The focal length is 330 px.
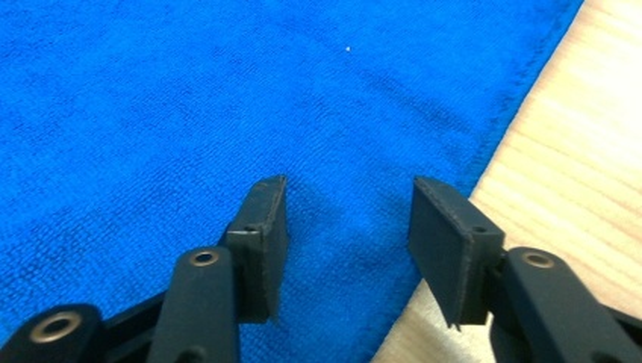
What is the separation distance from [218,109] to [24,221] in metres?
0.069

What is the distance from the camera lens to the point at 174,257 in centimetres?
9.6

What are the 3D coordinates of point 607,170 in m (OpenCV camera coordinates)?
(0.108, -0.004, 0.123)

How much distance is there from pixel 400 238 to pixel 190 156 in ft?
0.246

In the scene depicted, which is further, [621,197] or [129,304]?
[621,197]

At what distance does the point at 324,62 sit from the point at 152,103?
7.2 centimetres

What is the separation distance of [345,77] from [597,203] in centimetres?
10.3

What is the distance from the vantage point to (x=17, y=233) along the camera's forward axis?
0.097 meters

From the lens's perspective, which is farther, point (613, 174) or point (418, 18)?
point (418, 18)

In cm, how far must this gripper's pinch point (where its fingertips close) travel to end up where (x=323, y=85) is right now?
4.7

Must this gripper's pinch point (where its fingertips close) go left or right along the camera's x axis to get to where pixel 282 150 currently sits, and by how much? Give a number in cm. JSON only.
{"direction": "left", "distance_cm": 2.2}

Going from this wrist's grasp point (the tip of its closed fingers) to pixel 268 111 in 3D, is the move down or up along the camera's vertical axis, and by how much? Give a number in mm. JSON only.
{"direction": "up", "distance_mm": 33}

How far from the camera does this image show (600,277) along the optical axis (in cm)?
10.6

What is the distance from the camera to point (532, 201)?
117 mm

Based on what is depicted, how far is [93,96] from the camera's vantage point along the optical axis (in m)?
0.129

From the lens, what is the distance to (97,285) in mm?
92

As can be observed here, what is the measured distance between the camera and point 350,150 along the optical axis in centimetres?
11.1

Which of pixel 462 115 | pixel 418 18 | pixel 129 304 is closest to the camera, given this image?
pixel 129 304

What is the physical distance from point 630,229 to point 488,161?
0.168 ft

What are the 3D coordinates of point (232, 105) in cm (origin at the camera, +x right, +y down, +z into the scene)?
(-3.3, -2.9, 12.5)

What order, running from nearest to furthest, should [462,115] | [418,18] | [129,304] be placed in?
[129,304], [462,115], [418,18]

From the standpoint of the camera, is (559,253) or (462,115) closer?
(559,253)

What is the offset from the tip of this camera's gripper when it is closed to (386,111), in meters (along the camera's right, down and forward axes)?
(0.016, -0.032, 0.008)

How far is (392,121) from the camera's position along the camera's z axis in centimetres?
11.8

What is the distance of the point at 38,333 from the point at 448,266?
0.075m

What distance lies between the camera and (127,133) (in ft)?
0.390

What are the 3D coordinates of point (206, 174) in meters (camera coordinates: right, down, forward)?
(-0.038, -0.002, 0.110)
